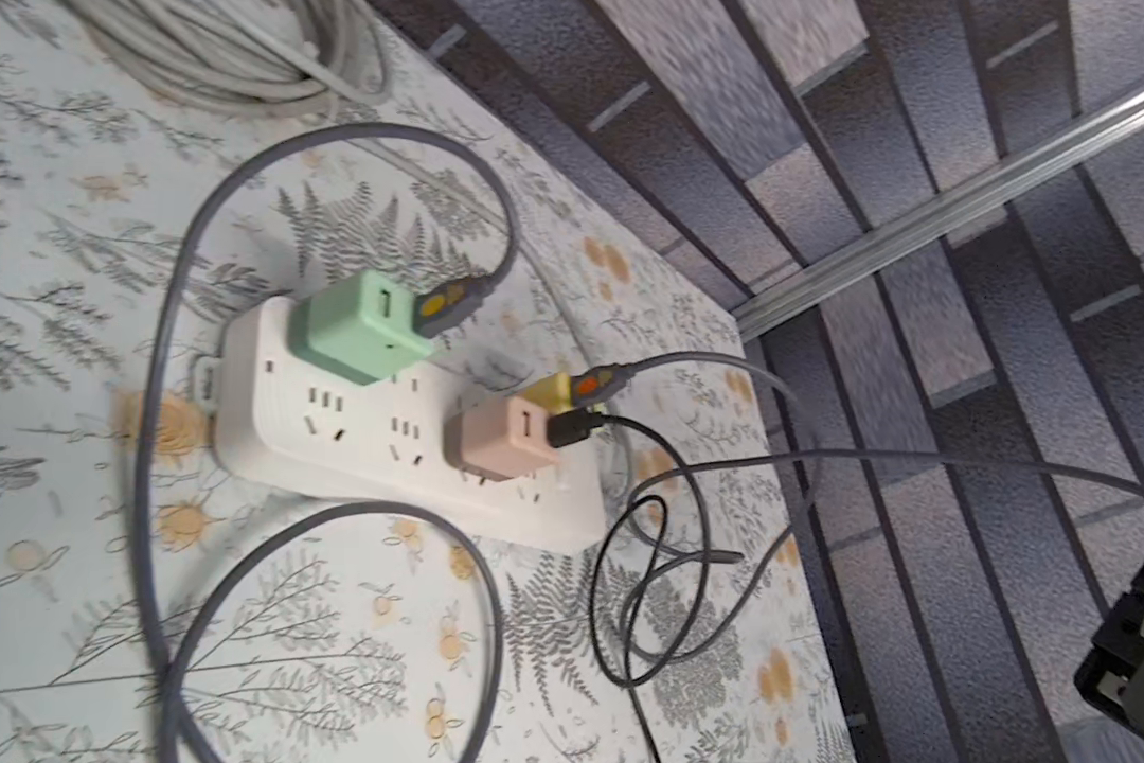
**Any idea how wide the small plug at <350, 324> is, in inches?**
2.0 in

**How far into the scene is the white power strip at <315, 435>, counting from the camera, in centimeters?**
30.1 cm

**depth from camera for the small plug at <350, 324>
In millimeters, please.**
290 mm

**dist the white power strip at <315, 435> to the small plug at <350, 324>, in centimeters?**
4.8 cm

